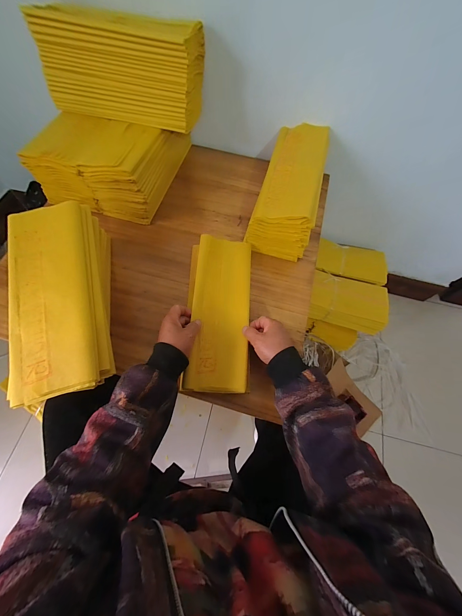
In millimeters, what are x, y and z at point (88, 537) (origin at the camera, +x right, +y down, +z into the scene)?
(-132, 211, 206)

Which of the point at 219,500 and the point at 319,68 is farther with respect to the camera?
the point at 319,68

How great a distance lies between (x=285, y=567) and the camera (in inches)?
8.17

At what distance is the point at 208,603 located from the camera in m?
0.175

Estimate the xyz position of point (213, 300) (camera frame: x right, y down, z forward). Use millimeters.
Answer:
(-35, -13, 460)

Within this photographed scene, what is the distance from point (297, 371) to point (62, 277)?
37.9 cm

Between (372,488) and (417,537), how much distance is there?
4.9cm

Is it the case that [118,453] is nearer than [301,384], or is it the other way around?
[118,453]

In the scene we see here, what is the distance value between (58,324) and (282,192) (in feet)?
1.565

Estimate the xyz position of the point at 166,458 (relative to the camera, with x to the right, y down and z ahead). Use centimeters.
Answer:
(-21.1, 48.6, 74.9)

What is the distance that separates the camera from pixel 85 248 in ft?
1.290

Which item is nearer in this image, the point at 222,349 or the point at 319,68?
the point at 222,349

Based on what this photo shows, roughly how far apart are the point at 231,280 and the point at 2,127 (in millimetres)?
1261

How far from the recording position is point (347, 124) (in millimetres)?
898

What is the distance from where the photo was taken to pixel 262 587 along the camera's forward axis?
20.2cm

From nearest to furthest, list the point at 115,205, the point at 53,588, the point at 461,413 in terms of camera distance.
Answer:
1. the point at 53,588
2. the point at 115,205
3. the point at 461,413

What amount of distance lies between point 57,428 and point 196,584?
0.373m

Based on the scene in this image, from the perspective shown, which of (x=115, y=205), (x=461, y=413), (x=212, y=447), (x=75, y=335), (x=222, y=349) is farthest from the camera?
(x=461, y=413)

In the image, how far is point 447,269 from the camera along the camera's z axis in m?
0.940

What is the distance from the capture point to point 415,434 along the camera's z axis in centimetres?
85.1

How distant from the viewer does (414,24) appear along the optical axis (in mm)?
703

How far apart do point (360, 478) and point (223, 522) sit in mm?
170

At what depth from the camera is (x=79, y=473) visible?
251 millimetres
